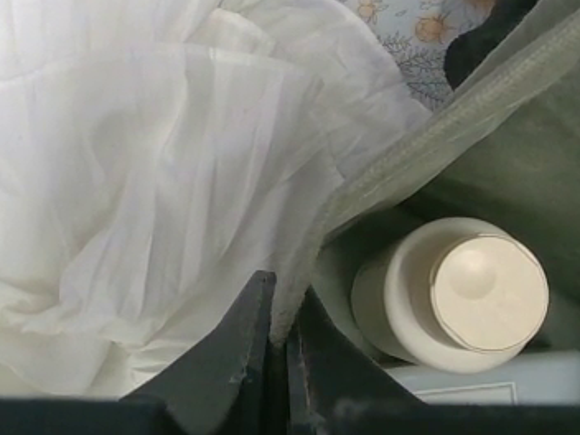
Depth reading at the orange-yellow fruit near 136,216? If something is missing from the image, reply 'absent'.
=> absent
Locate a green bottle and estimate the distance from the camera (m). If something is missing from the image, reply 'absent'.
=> absent
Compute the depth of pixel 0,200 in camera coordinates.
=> Estimated at 0.350 m.
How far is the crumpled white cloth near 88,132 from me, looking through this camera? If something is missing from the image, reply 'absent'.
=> 0.350 m from the camera.
